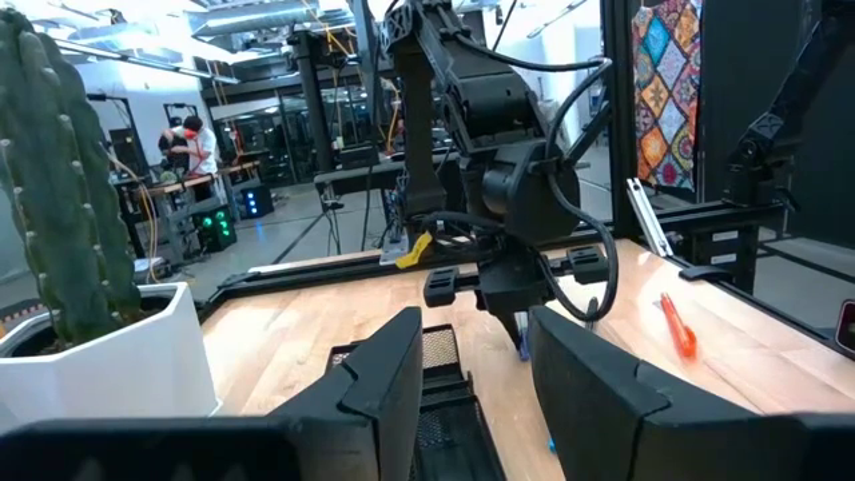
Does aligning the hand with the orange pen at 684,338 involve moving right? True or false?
True
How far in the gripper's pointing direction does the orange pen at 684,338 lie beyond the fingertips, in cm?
27.3 centimeters
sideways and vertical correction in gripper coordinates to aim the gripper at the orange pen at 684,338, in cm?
24.0 centimeters right / 17.7 centimeters down
